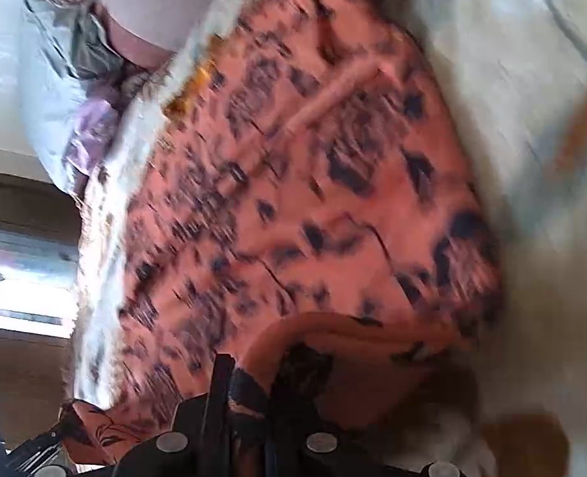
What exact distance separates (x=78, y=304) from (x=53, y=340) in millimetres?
362

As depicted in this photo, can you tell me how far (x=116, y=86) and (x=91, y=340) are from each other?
534 mm

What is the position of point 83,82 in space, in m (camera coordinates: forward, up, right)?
(0.695, 0.336, -0.426)

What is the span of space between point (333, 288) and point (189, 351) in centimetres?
17.0

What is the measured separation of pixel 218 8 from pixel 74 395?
0.82 m

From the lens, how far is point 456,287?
0.15 meters

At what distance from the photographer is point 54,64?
71.2 cm

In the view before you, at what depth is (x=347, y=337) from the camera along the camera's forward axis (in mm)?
104

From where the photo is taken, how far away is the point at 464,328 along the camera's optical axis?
14.1 cm

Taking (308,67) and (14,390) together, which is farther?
(14,390)

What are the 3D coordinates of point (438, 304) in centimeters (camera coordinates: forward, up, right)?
(15.1, -2.6, 5.9)

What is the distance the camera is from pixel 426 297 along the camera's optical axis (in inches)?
6.20

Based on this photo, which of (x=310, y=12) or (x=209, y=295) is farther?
(x=209, y=295)

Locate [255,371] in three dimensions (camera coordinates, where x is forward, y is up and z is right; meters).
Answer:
(0.092, -0.032, -0.009)

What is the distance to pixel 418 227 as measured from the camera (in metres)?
0.17

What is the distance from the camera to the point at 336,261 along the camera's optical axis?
20.8 centimetres

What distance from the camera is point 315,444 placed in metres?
0.08

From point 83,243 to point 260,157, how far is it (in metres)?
0.85

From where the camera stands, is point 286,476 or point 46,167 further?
point 46,167

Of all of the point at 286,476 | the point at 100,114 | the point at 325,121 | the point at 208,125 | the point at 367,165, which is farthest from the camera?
the point at 100,114

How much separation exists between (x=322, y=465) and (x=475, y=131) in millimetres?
149

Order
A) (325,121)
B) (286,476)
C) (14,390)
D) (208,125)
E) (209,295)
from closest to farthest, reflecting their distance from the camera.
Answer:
(286,476) < (325,121) < (209,295) < (208,125) < (14,390)

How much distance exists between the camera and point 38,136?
3.172ft
